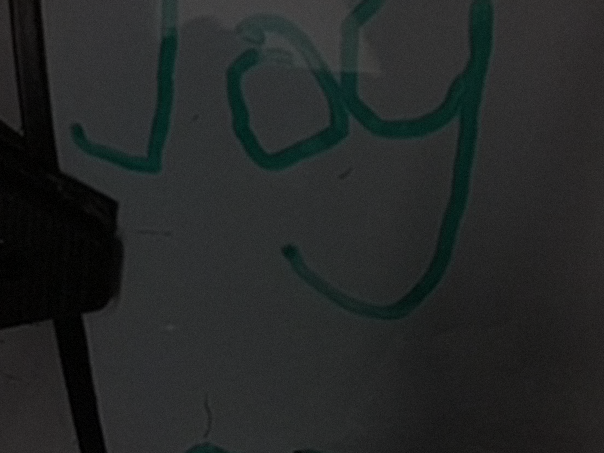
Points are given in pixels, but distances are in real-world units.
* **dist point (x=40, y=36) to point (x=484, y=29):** 0.071 meters.
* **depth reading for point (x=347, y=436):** 0.139 meters.
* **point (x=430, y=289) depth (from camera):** 0.125 meters.
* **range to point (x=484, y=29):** 0.107 meters.
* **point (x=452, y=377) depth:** 0.130 meters.
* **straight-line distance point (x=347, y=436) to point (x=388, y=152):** 0.057 meters.
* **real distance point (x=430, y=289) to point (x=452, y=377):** 0.018 meters.
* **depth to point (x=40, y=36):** 0.119 meters.
